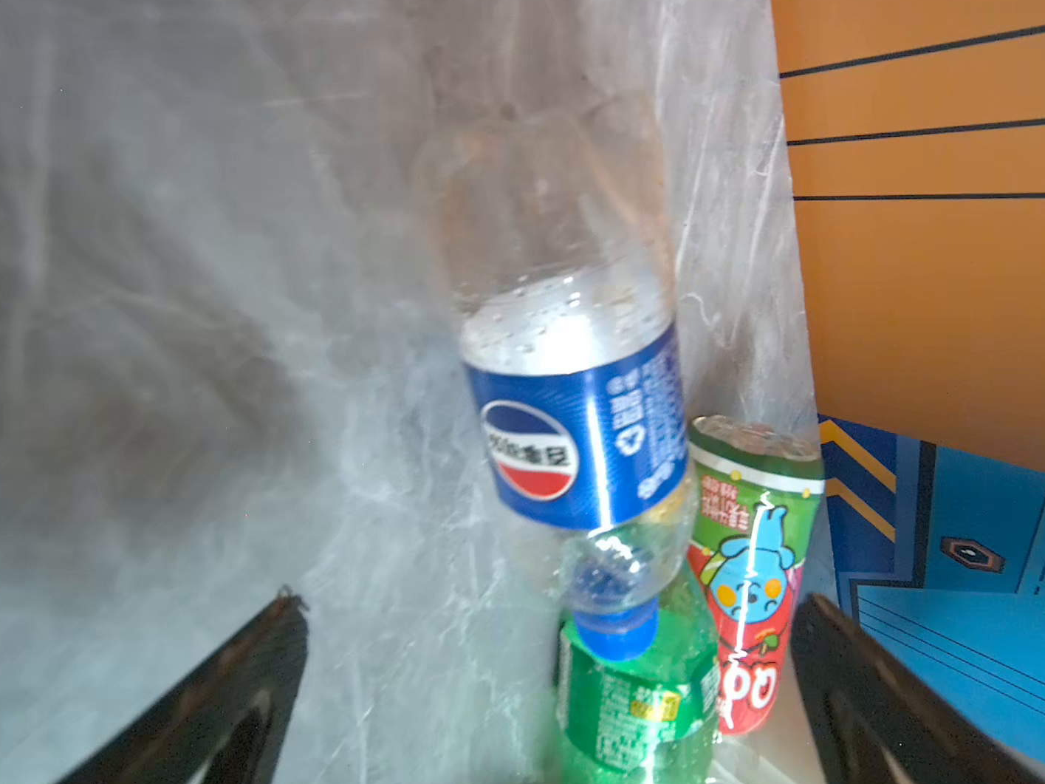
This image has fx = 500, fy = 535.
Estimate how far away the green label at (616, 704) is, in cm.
18.2
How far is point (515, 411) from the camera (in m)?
0.112
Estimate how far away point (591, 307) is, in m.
0.105
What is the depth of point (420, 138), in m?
0.127
